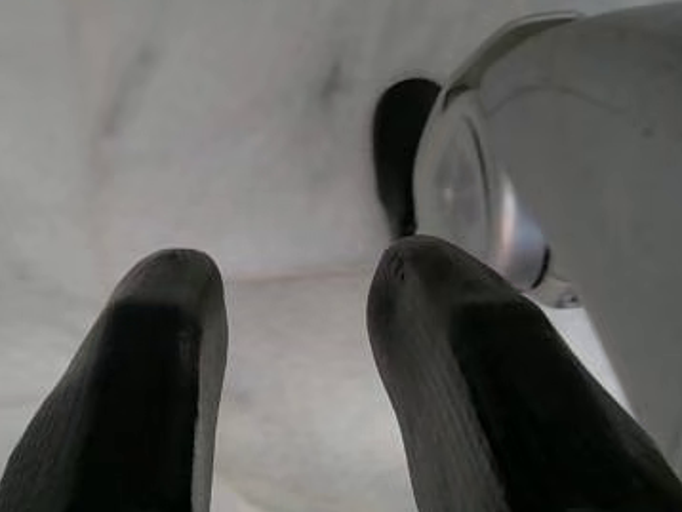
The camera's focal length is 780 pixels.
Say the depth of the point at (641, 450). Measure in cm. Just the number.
6.7
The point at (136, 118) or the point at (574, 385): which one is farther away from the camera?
point at (136, 118)
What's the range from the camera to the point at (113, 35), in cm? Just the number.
64.0
